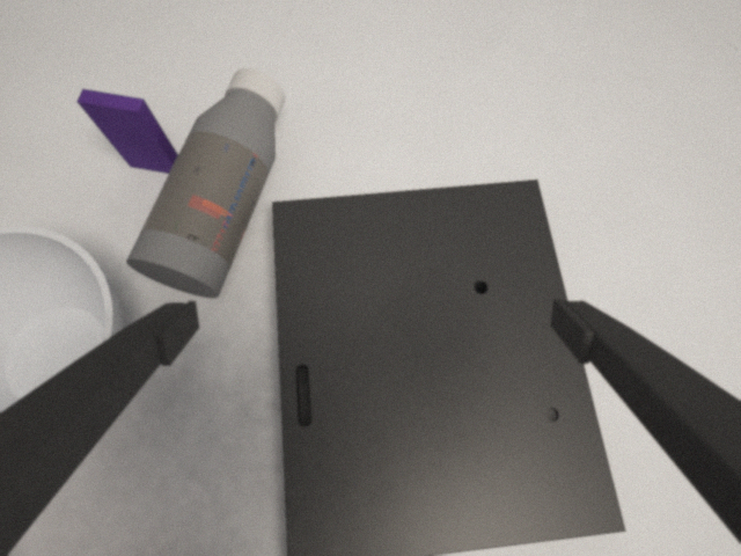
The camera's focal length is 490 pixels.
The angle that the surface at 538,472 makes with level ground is 0°.
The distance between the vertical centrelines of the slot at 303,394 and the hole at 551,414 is 112 millimetres.
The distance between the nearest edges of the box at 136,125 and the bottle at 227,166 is 10 millimetres.
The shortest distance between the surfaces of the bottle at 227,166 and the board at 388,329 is 7 millimetres.
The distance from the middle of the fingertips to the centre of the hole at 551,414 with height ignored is 85 millimetres.
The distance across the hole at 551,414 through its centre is 6 millimetres.
